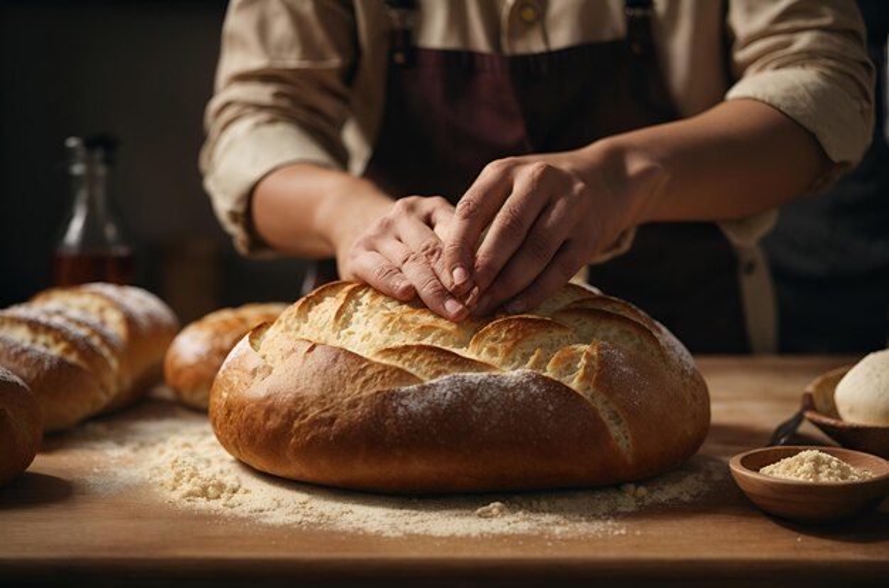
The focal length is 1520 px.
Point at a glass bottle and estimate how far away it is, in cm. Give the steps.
Location: (91, 220)
Edge pixels: (90, 137), (93, 280)
Apparent span = √((93 − 90)² + (280 − 137)²) = 143 px
True span ≈ 16.9 cm
Distance = focal length × true span ÷ apparent span = 1520 × 16.9 ÷ 143 = 179.6 cm
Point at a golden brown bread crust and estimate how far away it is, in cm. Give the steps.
Location: (460, 394)
Edge pixels: (213, 394), (707, 398)
Apparent span = √((707 − 213)² + (398 − 394)²) = 494 px
True span ≈ 36.1 cm
Distance = focal length × true span ÷ apparent span = 1520 × 36.1 ÷ 494 = 111.1 cm
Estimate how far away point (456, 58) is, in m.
1.593
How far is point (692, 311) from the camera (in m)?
1.672
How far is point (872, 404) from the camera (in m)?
1.170
